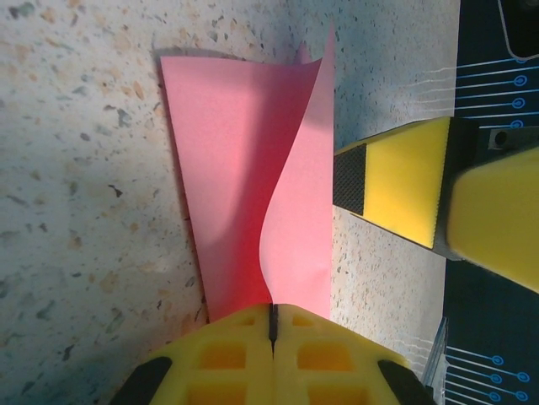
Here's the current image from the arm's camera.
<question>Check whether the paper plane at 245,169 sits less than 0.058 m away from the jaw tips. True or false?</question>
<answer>true</answer>
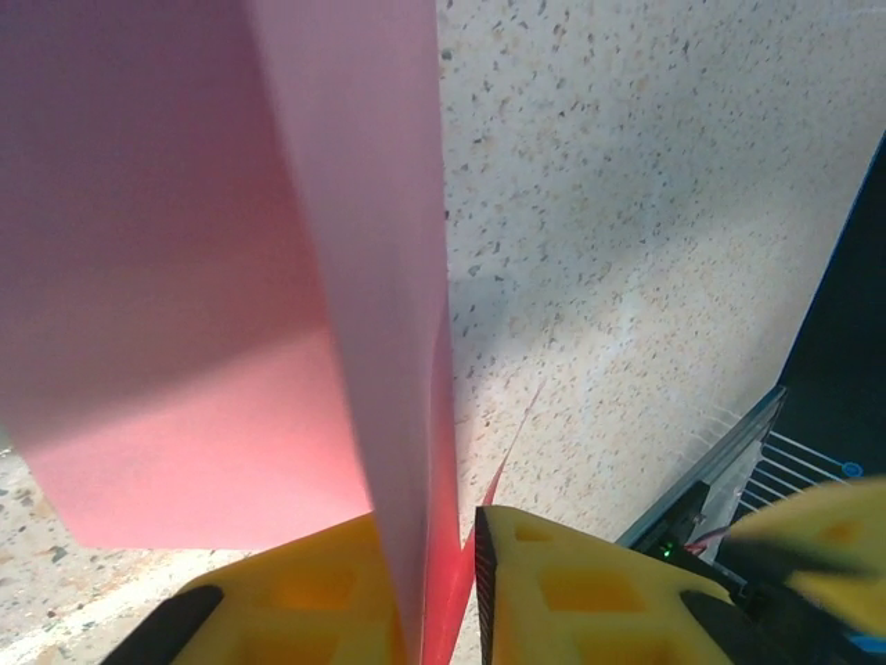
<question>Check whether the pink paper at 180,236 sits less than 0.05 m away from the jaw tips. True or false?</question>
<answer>false</answer>
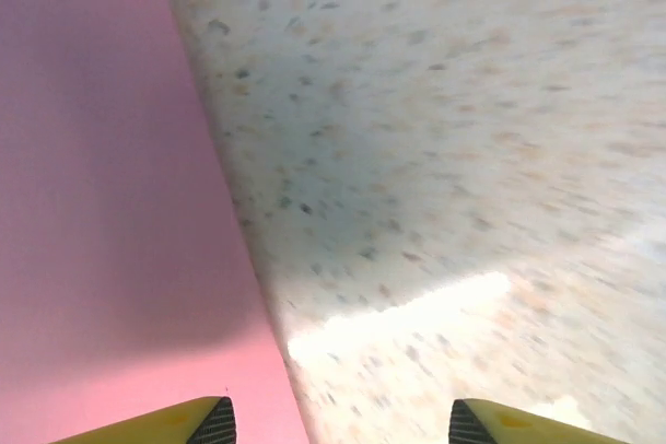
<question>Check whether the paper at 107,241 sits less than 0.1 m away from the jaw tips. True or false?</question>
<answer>true</answer>
